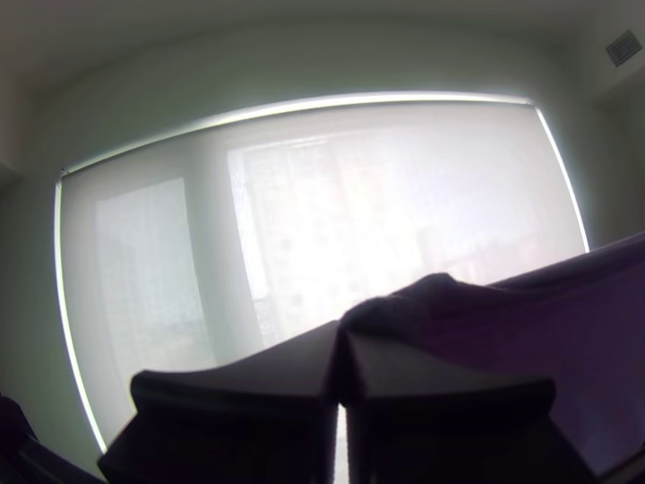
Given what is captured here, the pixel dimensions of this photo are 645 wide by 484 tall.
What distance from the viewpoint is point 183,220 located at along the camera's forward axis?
806 millimetres

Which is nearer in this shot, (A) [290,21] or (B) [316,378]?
(B) [316,378]

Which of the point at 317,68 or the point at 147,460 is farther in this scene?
the point at 317,68

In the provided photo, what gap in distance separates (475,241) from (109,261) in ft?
3.594

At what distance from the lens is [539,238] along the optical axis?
84.2 cm

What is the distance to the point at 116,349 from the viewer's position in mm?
727

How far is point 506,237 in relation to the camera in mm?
834

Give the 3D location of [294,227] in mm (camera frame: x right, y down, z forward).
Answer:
(-74, -39, 812)

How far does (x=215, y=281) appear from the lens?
0.779 metres

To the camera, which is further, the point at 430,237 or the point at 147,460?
the point at 430,237

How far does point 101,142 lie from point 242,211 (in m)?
0.623

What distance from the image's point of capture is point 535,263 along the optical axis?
0.824 m

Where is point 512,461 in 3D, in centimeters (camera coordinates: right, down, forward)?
(2.7, 3.2, 3.0)

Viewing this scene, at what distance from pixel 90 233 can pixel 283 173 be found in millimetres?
659

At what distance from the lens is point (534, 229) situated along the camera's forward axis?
2.775 ft

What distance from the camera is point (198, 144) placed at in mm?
849

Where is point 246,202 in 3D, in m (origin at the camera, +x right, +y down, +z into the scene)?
(-0.207, -0.109, 0.821)

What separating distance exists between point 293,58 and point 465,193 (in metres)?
0.714

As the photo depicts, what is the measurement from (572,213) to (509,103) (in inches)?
19.11

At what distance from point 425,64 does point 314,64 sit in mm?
398

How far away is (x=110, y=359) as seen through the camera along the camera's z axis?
72.0cm
